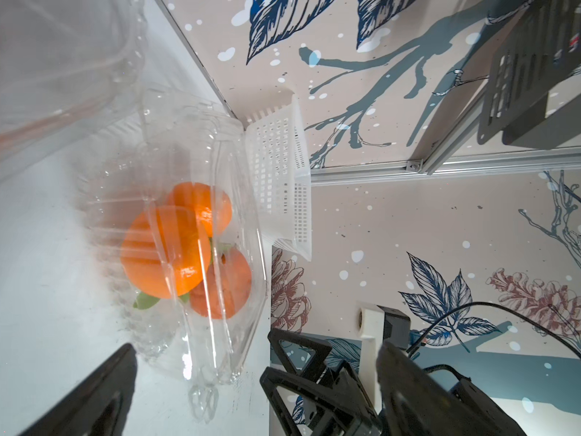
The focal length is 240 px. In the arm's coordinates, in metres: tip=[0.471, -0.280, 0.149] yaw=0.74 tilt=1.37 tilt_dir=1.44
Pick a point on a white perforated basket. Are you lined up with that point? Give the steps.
White perforated basket: pixel (277, 147)
Going straight down, the gripper lands at: (17, 331)
Offset right in the picture ≈ 0.291 m
Offset up in the picture ≈ 0.226 m
Picture right, in the arm's axes = (cos(yaw), sin(yaw)) = (cos(0.74), sin(0.74)) = (0.738, 0.674)
Picture up, in the arm's axes = (-sin(yaw), cos(yaw)) = (-0.674, 0.738)
Move = offset right × picture right + offset up × picture up = 0.291 × (0.738, 0.674) + 0.226 × (-0.674, 0.738) = (0.062, 0.363) m
New position = tip + move = (0.471, -0.280) + (0.062, 0.363) = (0.533, 0.083) m
Distance to move = √(0.062² + 0.363²) = 0.368 m
Lined up (within 0.02 m)? 0.368 ≥ 0.02, so no
